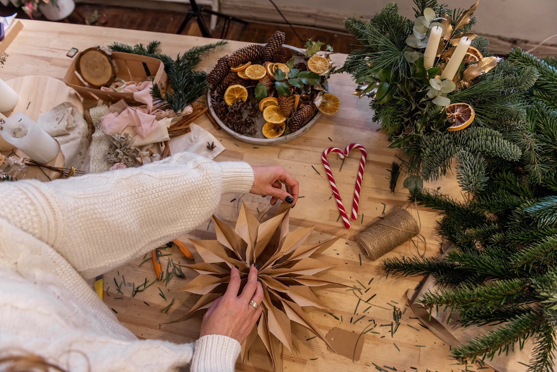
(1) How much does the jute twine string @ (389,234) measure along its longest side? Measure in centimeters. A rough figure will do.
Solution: around 15 centimeters
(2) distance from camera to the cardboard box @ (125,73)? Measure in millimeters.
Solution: That's 1112 millimeters.
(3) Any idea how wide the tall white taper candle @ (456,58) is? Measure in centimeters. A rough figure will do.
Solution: Best guess: 2 centimeters.
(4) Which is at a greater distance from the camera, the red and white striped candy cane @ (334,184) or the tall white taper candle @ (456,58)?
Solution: The red and white striped candy cane sits farther back.
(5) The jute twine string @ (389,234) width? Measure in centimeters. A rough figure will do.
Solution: It's about 7 centimeters across.
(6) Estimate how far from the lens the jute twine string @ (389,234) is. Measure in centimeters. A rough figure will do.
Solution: 86 centimeters or so.
